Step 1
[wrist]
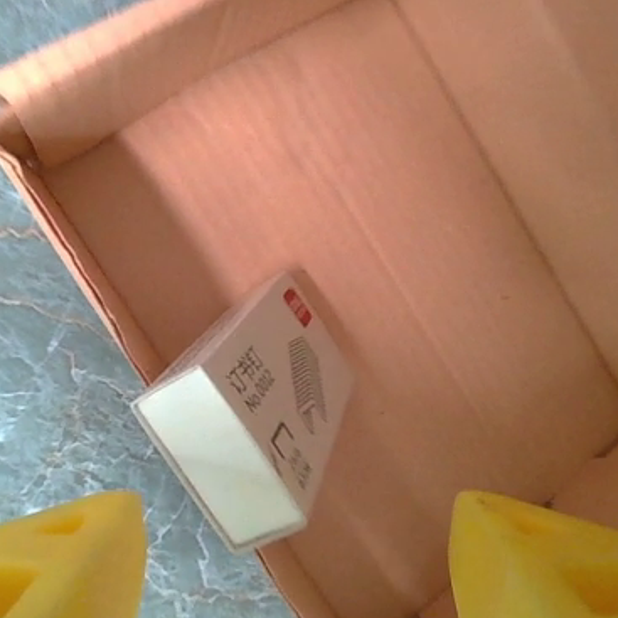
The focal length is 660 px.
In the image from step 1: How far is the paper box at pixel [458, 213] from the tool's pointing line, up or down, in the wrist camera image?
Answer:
Up by 11mm
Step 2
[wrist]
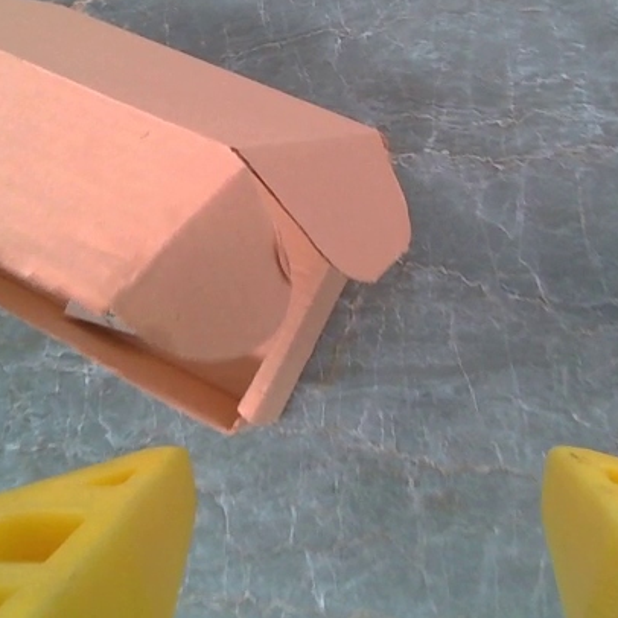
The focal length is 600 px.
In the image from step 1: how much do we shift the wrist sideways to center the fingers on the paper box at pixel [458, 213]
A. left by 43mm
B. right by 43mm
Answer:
B
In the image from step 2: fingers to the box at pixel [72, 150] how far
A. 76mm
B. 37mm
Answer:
A
